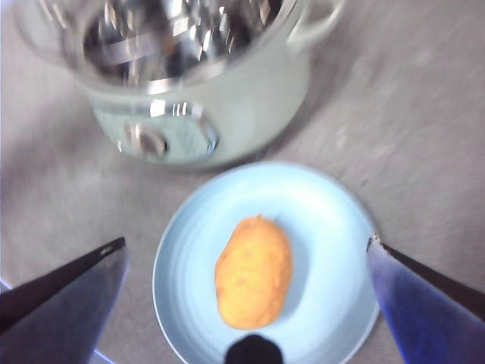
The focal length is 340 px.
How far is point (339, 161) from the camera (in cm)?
37.1
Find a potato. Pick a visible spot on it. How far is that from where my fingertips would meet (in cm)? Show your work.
Where the fingertips would meet: pixel (248, 246), depth ≈ 13.4 cm
Potato: pixel (254, 281), depth ≈ 26.6 cm
Forward = object depth − fingertip depth = 26.6 − 13.4 = 13.2 cm
Right of the fingertips ≈ 0.5 cm
Down from the fingertips ≈ 5.3 cm
Straight-line distance = √(forward² + right² + down²) = √(13.2² + 0.5² + 5.3²) = 14.2 cm
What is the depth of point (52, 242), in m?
0.389
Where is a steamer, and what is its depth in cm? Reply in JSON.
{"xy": [228, 114], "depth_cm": 31.1}
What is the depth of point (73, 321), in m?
0.075
